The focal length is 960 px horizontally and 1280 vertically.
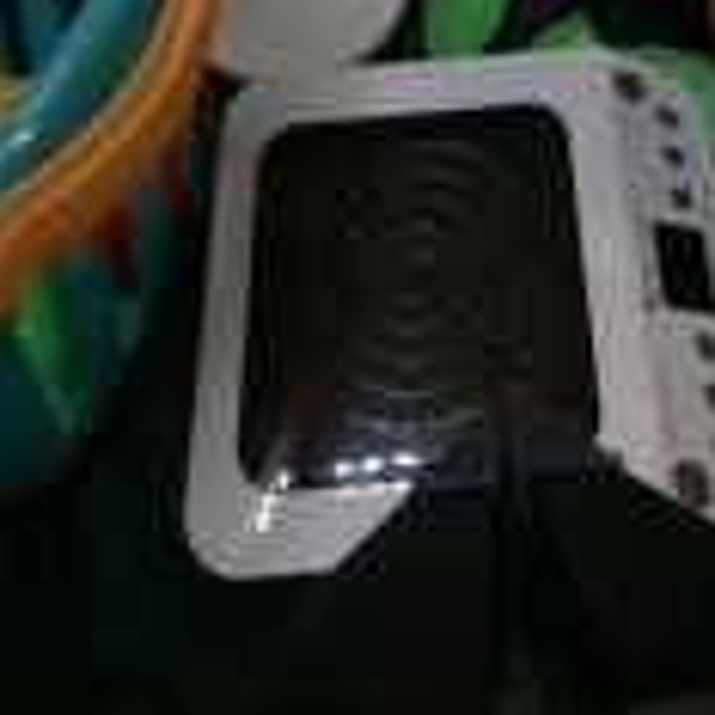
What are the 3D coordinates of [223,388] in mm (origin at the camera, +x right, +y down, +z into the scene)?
(-41, 7, 308)

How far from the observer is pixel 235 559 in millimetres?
285

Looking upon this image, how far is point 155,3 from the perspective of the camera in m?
0.257

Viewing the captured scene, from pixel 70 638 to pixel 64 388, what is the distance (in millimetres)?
60

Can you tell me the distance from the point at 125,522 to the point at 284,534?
0.069 meters

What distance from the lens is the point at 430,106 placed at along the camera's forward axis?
13.42 inches

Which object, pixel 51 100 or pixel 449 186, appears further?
pixel 449 186

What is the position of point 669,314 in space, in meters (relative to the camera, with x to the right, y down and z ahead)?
(0.101, -0.010, 0.300)

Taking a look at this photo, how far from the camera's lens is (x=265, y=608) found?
0.309 m

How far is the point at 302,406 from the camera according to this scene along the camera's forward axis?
302 mm

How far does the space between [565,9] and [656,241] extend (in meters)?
0.117

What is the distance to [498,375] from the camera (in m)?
0.297

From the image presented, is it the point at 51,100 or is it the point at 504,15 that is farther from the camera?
the point at 504,15

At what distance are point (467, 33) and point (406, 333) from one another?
0.123 meters

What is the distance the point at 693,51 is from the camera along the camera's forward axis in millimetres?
376

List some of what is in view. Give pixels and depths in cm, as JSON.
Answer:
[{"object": "white scale", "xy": [467, 302], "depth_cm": 30.8}]

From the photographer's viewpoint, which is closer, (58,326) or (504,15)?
(58,326)

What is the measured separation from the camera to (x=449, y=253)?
0.317 meters
